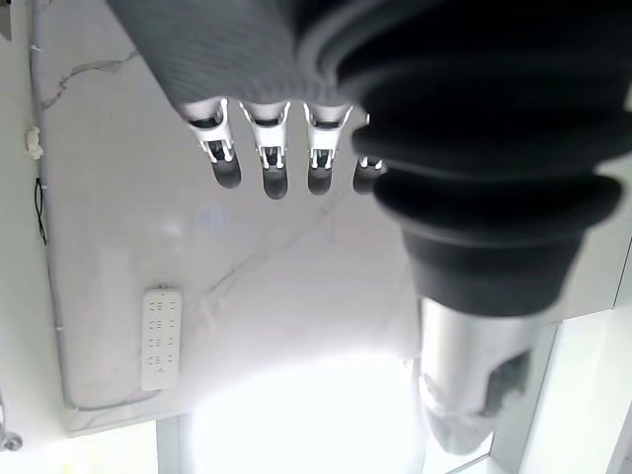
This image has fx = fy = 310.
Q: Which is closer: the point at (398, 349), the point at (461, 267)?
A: the point at (461, 267)
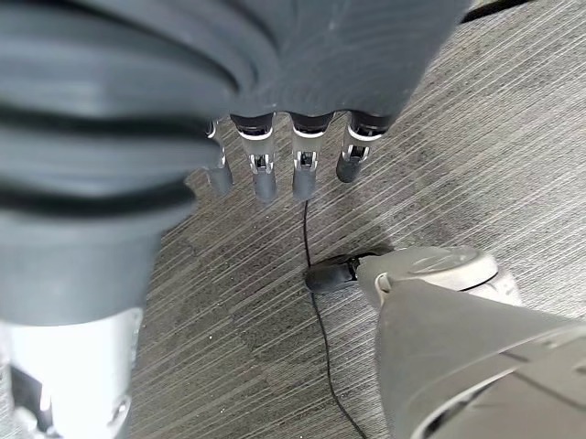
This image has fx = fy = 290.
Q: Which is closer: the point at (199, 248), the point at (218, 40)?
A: the point at (218, 40)
